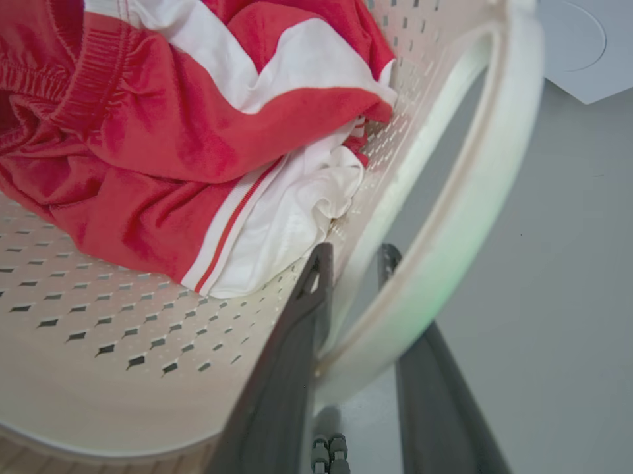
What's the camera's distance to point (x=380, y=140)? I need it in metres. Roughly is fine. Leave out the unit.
0.19
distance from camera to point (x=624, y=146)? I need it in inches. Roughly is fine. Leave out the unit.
17
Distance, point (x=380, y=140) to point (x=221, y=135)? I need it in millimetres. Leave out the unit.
88
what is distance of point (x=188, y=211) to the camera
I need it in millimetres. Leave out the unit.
199
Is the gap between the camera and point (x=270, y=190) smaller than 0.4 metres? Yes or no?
Yes.
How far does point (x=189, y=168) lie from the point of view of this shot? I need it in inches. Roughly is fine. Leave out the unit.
7
